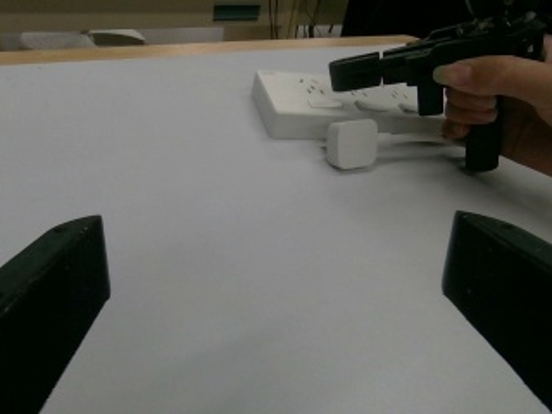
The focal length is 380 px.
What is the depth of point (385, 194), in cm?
27.8
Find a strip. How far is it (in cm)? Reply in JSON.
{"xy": [302, 99], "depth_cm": 32.8}
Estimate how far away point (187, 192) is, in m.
0.252
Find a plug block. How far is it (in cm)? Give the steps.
Pixel: (351, 144)
Edges: (326, 144), (376, 144)
Apparent span = 376 - 326 = 50 px
True span ~ 3.9 cm
Distance = focal length * true span / apparent span = 380 * 3.9 / 50 = 29.6 cm
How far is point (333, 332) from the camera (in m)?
0.184
